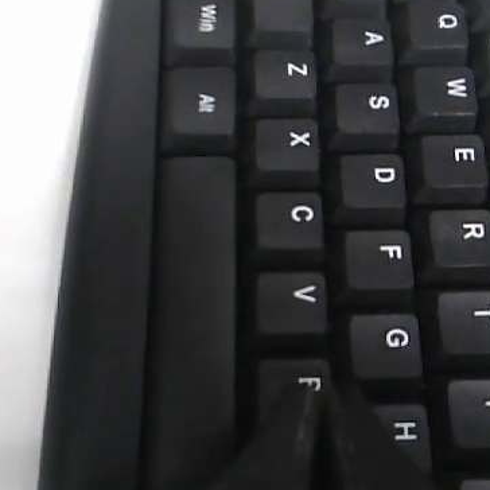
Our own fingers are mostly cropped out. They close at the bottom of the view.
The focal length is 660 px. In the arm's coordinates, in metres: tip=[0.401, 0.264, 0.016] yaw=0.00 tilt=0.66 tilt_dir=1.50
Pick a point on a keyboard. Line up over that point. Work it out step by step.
Keyboard: at (381, 187)
Going straight down, the gripper lands at: (317, 468)
Error right in the picture ≈ 0.014 m
Error up in the picture ≈ 0.061 m
Picture right, in the arm's axes = (cos(yaw), sin(yaw)) = (cos(0.00), sin(0.00)) = (1.000, 0.000)
Picture up, in the arm's axes = (-sin(yaw), cos(yaw)) = (0.000, 1.000)
Move = error right × picture right + error up × picture up = 0.014 × (1.000, 0.000) + 0.061 × (0.000, 1.000) = (0.014, 0.061) m
New position = tip + move = (0.401, 0.264) + (0.014, 0.061) = (0.415, 0.325) m
Distance to move = √(0.014² + 0.061²) = 0.063 m
Lined up before moving (within 0.02 m)? 0.063 ≥ 0.02, so no
